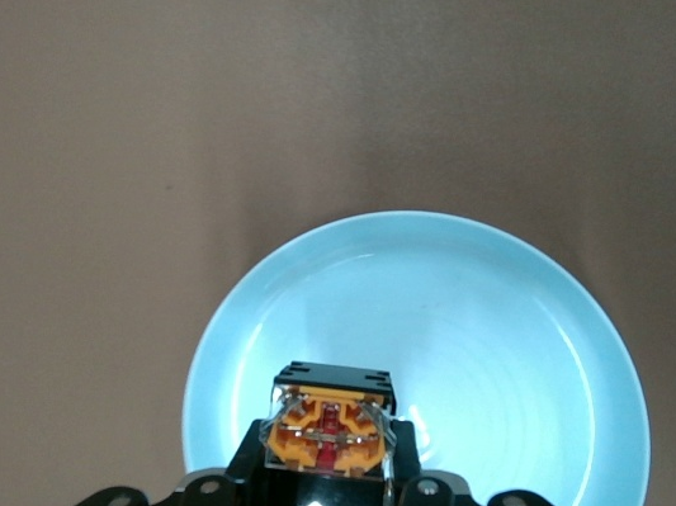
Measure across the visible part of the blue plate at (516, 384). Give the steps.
Physical size ≈ 17.4 cm
Edge pixels: (211, 321), (644, 405)
Apparent size = √((644 - 211)² + (405 - 321)²) = 441 px
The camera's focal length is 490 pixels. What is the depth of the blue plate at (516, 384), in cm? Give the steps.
Depth = focal length × physical size / apparent size = 490 × 17.4 / 441 = 19.3 cm
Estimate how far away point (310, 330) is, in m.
0.214
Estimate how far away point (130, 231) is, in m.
0.230
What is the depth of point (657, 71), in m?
0.196
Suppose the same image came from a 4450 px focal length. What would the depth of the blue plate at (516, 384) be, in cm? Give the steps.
Depth = focal length × physical size / apparent size = 4450 × 17.4 / 441 = 175.6 cm
